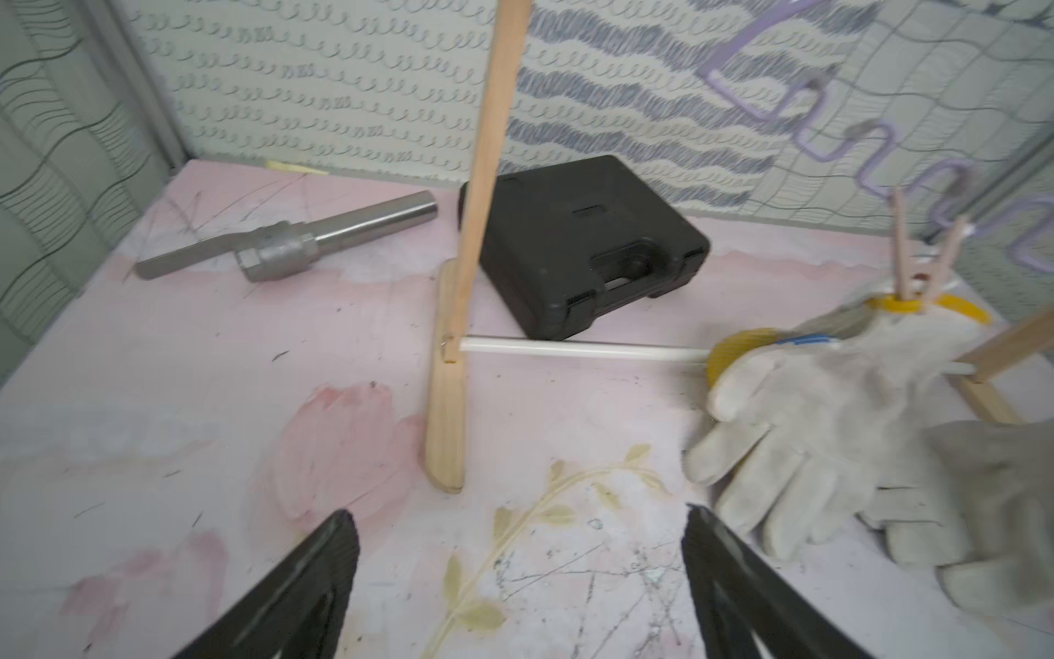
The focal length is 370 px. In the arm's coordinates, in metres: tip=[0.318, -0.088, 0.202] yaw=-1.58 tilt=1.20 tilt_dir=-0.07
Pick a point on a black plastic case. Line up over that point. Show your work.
Black plastic case: at (582, 244)
Going straight down, the gripper lands at: (472, 615)
Error right in the image: about 0.080 m
Error up in the image: about 0.273 m
Image right, in the arm's axes = (cos(yaw), sin(yaw)) = (cos(-1.58), sin(-1.58)) = (-0.009, -1.000)
Image up, in the arm's axes = (-sin(yaw), cos(yaw)) = (1.000, -0.009)
Move = error right * image right + error up * image up = 0.080 * (-0.009, -1.000) + 0.273 * (1.000, -0.009) = (0.272, -0.082) m
Goal = tip + move = (0.318, -0.088) + (0.272, -0.082) = (0.590, -0.170) m
Distance to move = sqrt(0.272^2 + (-0.082)^2) = 0.284 m
Lined up already (within 0.02 m)? 0.284 >= 0.02, so no
